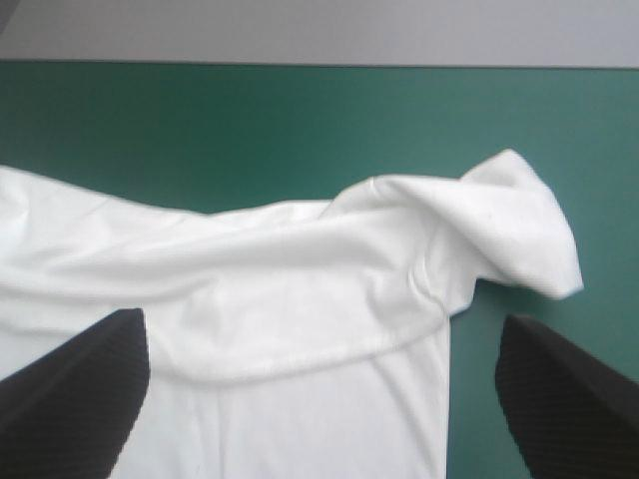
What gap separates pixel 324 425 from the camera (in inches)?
12.75

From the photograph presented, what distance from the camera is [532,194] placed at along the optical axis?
316 millimetres

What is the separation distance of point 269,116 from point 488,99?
182 mm

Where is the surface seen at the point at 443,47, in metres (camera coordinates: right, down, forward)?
(0.107, -0.145, 0.426)

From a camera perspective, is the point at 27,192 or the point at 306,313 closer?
the point at 306,313

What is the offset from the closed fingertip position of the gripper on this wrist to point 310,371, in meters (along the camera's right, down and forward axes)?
(-0.007, 0.074, 0.216)

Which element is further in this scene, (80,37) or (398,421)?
(80,37)

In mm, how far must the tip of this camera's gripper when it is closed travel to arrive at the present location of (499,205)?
222

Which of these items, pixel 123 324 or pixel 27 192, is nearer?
pixel 123 324

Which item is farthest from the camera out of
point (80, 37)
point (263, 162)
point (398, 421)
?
point (80, 37)

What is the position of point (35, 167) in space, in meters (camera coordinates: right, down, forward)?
(-0.256, -0.045, 0.451)

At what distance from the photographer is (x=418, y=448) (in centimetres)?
31.0

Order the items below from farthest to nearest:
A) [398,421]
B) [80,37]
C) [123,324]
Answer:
1. [80,37]
2. [398,421]
3. [123,324]

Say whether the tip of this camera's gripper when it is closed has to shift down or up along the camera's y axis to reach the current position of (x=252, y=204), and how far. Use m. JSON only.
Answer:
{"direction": "up", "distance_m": 0.042}

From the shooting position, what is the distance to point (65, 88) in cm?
48.6

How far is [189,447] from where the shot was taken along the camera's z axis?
0.33 m

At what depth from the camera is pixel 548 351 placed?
99mm

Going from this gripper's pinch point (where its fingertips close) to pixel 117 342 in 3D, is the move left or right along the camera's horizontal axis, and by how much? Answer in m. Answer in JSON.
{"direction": "left", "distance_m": 0.044}

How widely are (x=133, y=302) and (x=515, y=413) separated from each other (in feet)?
1.08

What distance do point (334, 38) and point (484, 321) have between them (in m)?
0.28

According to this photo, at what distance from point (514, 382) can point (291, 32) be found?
1.364 feet

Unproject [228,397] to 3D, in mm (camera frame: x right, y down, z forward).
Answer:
(-62, 125, 341)

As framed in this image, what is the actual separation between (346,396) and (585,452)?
0.26 m

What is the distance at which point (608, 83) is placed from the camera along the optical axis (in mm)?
382

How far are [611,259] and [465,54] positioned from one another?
20.0 centimetres

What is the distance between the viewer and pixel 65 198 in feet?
1.42

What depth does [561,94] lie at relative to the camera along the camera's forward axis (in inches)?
15.20
